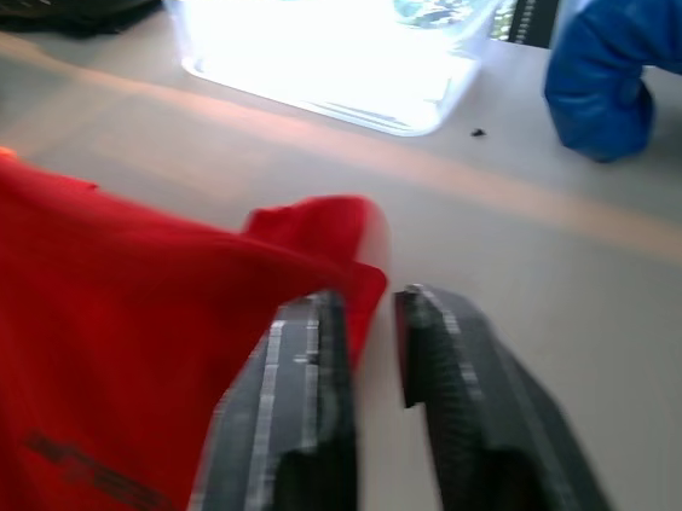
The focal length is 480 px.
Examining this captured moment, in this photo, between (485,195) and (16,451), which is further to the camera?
(485,195)

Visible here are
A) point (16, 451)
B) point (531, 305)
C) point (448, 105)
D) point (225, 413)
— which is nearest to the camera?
point (225, 413)

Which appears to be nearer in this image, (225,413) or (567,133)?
(225,413)

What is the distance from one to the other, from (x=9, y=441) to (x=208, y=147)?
164 millimetres

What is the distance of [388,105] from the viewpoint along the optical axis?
0.268m

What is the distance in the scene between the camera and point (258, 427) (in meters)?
0.060

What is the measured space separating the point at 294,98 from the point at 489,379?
24.2 cm

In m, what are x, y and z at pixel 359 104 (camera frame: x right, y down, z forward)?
(0.010, -0.086, 0.270)

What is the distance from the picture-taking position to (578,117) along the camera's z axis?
0.216 m

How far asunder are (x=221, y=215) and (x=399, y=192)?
85mm

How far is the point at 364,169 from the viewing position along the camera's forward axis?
240 millimetres

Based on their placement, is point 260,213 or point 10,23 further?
point 10,23

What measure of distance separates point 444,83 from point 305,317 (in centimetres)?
20.5

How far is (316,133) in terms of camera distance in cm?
25.9

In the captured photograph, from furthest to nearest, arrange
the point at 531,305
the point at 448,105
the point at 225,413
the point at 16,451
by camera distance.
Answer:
the point at 448,105, the point at 531,305, the point at 16,451, the point at 225,413

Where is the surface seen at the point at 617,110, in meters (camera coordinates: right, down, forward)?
(0.123, -0.065, 0.213)

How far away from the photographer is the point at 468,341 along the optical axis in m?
0.072

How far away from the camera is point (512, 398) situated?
6.5cm

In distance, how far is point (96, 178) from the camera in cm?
23.7

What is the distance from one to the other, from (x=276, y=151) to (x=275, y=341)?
0.192 meters

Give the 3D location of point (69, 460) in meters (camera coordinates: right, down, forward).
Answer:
(-0.078, 0.059, 0.132)

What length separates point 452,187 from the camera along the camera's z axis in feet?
0.758

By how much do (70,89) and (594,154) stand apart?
306mm
